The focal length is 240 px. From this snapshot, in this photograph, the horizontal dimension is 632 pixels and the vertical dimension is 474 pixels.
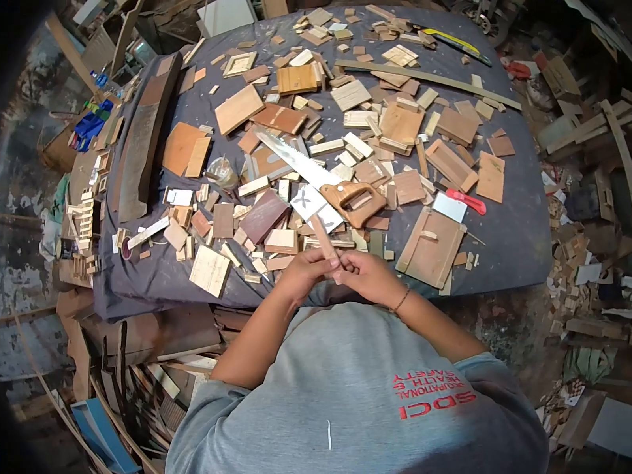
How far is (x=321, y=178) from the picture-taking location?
0.592 m

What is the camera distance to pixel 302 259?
0.433m

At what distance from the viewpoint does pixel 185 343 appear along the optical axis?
1092mm

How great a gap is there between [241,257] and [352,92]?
0.555 m

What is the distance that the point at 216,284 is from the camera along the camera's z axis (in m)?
0.624

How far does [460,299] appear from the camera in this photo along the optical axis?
1196 millimetres

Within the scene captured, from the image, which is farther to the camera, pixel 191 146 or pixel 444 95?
pixel 191 146

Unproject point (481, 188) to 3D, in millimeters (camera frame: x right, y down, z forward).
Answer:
(450, -139, 548)

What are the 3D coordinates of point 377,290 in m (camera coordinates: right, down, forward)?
(0.095, 0.084, 0.369)

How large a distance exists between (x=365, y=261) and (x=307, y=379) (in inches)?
8.29

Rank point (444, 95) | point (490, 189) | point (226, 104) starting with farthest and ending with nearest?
point (226, 104), point (444, 95), point (490, 189)

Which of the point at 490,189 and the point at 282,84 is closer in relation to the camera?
the point at 490,189

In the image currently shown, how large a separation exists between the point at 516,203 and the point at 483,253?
0.204 metres

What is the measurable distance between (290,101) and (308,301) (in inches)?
22.70

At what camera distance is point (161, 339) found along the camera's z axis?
3.493 feet

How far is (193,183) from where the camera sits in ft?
2.274

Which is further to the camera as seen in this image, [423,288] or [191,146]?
[191,146]

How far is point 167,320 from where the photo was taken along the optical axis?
1.142 meters

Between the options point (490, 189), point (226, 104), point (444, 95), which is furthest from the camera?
point (226, 104)

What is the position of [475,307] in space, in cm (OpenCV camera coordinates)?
(95.5, 42.9, 119.4)

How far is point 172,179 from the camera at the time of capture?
70.5 cm

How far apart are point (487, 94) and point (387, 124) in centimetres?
41.3

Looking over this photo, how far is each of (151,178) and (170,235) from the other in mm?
254
